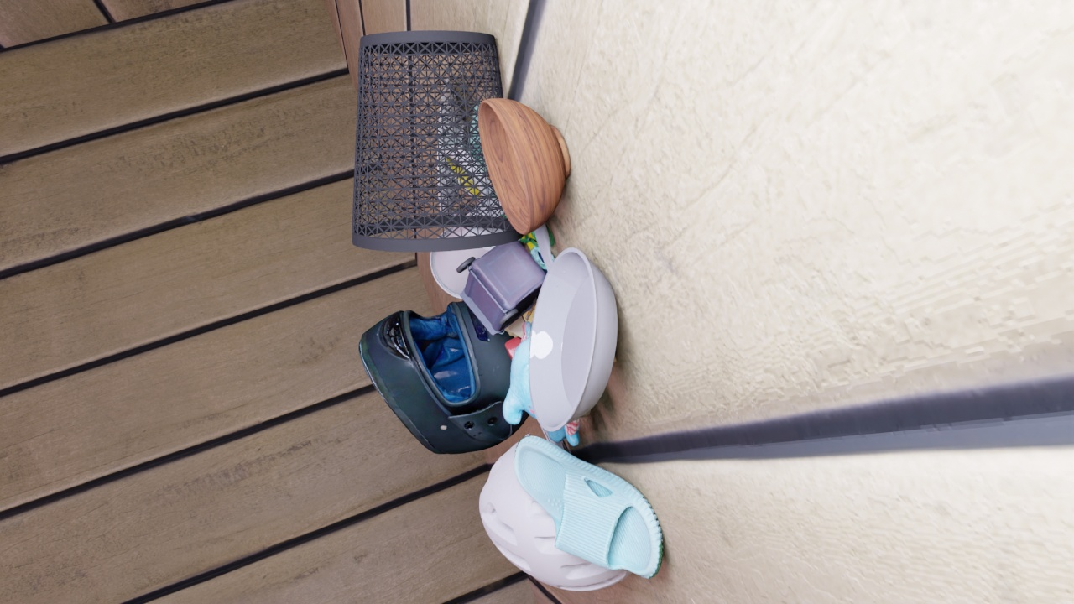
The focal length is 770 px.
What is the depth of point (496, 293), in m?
1.01
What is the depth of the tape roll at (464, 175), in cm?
113.3
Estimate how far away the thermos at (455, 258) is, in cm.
120.8
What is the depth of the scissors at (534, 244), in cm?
103.4
